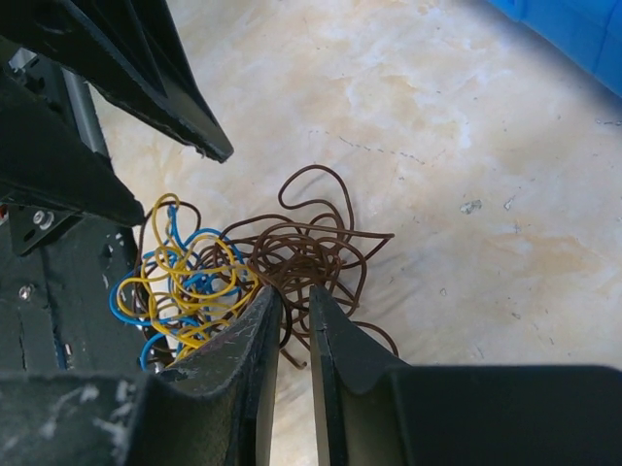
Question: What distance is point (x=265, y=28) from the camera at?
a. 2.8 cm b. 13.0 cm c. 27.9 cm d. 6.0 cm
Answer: c

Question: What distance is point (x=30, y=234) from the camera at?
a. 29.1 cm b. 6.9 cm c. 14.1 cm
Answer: a

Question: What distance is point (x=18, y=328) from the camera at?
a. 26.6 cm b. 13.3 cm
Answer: a

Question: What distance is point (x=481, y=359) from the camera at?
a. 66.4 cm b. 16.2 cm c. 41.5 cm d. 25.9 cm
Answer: b

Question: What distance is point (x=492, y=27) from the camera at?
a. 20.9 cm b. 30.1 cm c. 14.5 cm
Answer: a

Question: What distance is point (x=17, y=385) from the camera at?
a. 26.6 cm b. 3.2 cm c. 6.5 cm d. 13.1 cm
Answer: b

